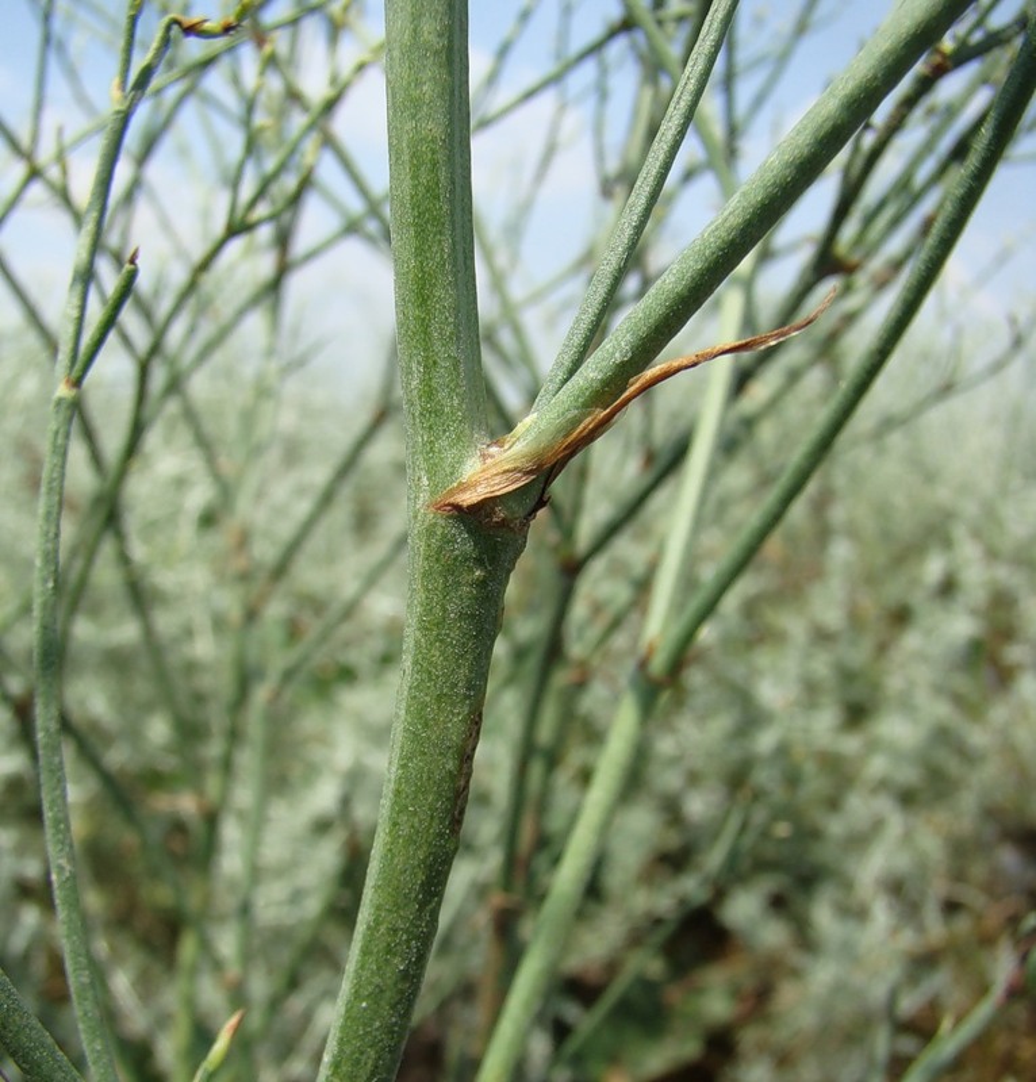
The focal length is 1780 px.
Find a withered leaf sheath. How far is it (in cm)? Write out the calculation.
Pixel: (583, 428)
Edge pixels: (429, 505), (831, 294)
Size in the image = √((831 - 429)² + (505 - 294)²) = 454 px
True size ≈ 2.5 cm
Distance = focal length · true size / size in the image = 1780 · 2.5 / 454 = 9.8 cm
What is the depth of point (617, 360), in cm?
9.6
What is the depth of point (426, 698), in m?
0.100
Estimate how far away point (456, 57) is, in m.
0.099
